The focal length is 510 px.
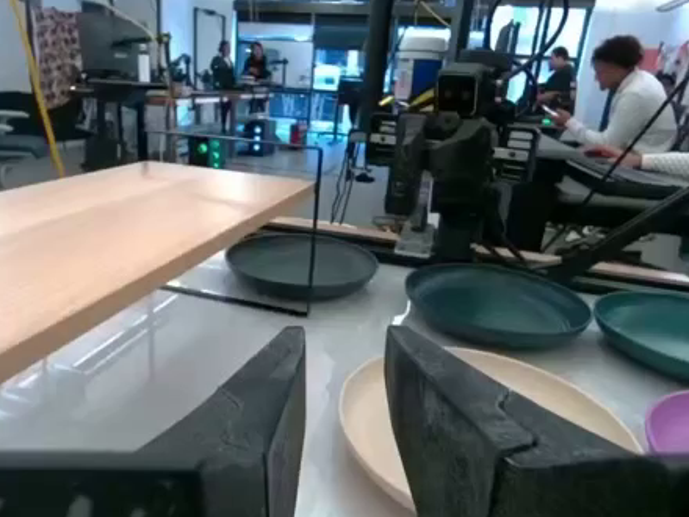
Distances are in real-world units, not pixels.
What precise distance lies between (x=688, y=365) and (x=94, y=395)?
512 mm

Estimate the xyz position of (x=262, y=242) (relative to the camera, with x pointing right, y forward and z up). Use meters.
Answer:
(-0.124, 0.755, 0.024)

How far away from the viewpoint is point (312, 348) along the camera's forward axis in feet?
1.603

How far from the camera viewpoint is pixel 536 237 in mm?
1068

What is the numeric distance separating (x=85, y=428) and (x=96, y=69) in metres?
4.115

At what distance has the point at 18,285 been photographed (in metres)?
0.214

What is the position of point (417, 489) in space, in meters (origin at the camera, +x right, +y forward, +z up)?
(0.012, 0.086, -0.039)

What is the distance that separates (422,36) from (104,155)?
330.4 cm

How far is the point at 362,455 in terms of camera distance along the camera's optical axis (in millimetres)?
320

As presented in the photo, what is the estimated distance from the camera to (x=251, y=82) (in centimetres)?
464.8

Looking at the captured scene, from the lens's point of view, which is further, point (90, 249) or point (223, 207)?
point (223, 207)

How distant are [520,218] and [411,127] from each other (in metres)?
0.594

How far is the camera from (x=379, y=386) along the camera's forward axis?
41.7 cm

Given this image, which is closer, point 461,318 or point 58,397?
point 58,397

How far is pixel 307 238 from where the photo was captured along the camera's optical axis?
78.4cm

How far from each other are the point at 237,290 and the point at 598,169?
0.889 meters

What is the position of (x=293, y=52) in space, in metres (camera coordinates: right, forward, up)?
(-0.468, 4.603, 1.869)

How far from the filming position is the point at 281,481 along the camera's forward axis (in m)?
0.070

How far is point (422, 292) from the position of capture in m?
0.608

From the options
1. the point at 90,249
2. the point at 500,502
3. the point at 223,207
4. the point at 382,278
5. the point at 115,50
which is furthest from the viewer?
the point at 115,50

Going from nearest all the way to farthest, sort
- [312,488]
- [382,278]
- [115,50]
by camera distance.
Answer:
[312,488]
[382,278]
[115,50]

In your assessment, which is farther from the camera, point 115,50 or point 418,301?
point 115,50

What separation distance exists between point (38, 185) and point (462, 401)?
422 millimetres
